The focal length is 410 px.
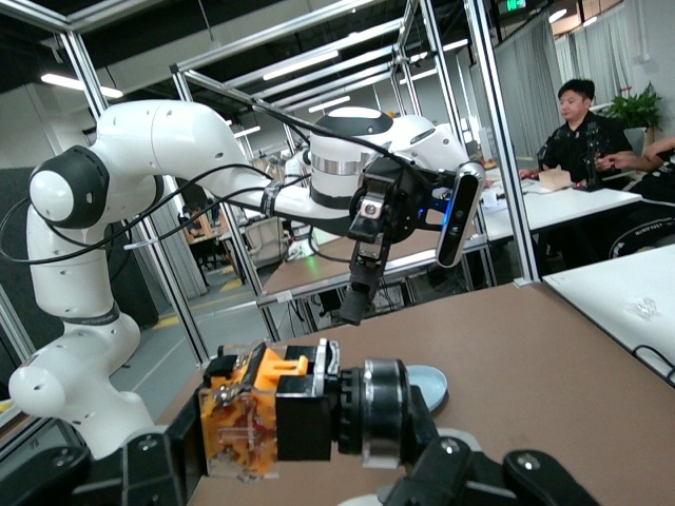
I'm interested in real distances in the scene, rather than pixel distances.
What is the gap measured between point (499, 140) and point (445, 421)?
0.827m

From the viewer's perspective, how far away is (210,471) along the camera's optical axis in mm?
131

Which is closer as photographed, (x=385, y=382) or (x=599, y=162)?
(x=385, y=382)

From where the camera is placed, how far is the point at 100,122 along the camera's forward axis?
0.561 metres

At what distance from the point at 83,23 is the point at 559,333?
1.569 m

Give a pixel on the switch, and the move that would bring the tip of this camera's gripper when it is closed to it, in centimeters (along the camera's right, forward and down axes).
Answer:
(301, 405), offset (-0.1, -3.8, -1.3)

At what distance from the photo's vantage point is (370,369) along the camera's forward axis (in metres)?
0.138

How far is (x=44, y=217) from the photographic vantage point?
0.555 m

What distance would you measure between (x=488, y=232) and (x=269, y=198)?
5.672 feet

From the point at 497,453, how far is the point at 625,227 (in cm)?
185.4

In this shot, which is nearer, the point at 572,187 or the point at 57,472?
the point at 57,472

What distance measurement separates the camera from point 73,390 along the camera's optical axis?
0.679 m

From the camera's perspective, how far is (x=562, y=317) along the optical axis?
41.50 inches

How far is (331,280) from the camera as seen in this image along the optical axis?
207.0 cm

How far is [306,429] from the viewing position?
0.127 m

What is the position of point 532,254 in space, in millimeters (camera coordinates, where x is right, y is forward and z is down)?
(604, 1278, -1)

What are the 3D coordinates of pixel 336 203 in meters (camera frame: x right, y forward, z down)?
(-0.003, 0.475, -0.059)

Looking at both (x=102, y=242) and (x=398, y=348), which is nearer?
(x=102, y=242)
